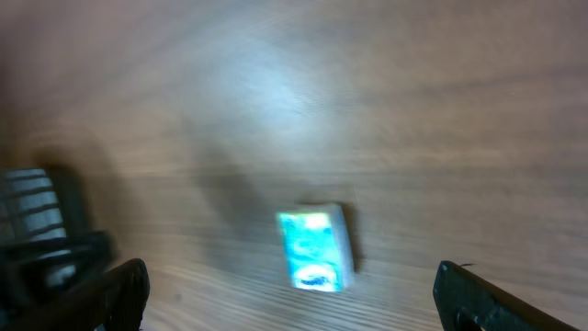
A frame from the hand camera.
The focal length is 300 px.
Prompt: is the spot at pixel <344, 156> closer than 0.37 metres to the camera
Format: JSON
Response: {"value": true}

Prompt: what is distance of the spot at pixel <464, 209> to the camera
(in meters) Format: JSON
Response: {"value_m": 0.212}

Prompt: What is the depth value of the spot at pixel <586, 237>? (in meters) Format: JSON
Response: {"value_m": 0.179}

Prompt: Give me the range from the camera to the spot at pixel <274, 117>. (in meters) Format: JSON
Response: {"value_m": 0.283}

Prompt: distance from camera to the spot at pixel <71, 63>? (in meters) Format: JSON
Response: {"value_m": 0.473}

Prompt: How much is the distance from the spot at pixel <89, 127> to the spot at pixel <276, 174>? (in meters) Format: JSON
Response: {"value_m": 0.368}

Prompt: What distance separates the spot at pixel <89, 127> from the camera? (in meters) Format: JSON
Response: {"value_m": 0.479}

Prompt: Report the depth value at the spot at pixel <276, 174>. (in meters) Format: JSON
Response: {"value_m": 0.295}

